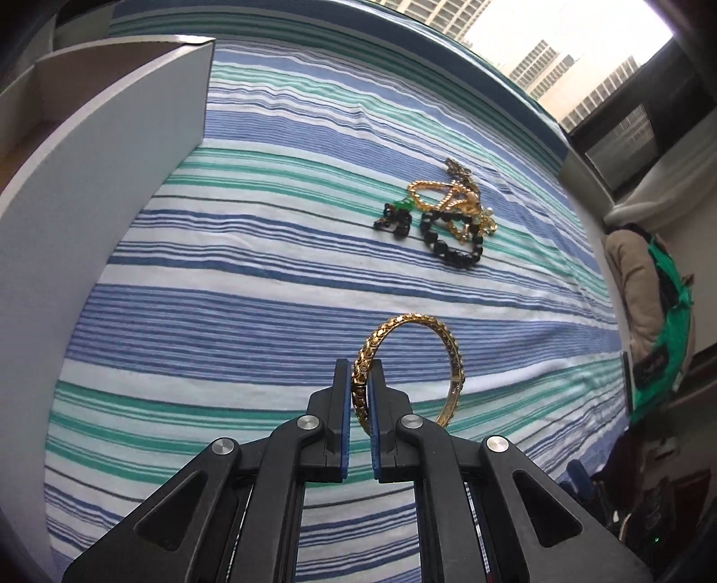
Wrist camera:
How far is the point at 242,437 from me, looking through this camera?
approximately 13.0 cm

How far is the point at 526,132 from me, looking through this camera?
approximately 54.2 cm

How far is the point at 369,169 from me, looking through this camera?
approximately 25.8 cm

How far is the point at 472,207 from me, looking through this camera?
approximately 29.0 cm

